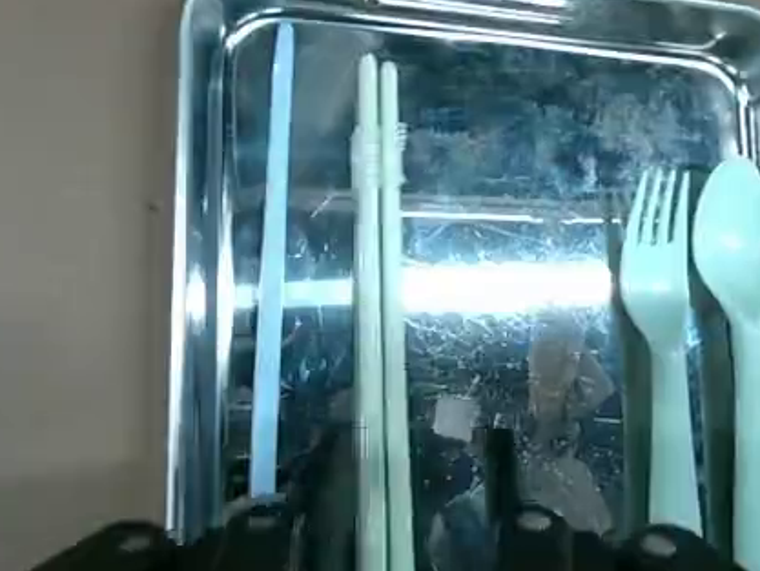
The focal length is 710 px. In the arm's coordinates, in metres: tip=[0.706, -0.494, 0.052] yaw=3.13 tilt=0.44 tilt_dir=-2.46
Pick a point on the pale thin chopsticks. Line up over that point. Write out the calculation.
Pale thin chopsticks: pixel (378, 332)
Spot straight below the gripper: (376, 437)
Offset right in the image ~ 0.000 m
Offset up in the image ~ 0.029 m
Image right, in the arm's axes = (cos(yaw), sin(yaw)) = (cos(3.13), sin(3.13)) = (-1.000, 0.012)
Image up, in the arm's axes = (-sin(yaw), cos(yaw)) = (-0.012, -1.000)
Move = offset right * image right + offset up * image up = 0.000 * (-1.000, 0.012) + 0.029 * (-0.012, -1.000) = (0.000, -0.029) m
New position = tip + move = (0.706, -0.494) + (0.000, -0.029) = (0.706, -0.523) m
Distance to move = sqrt(0.000**2 + (-0.029)**2) = 0.029 m
Lined up before moving (within 0.02 m)? 0.029 >= 0.02, so no
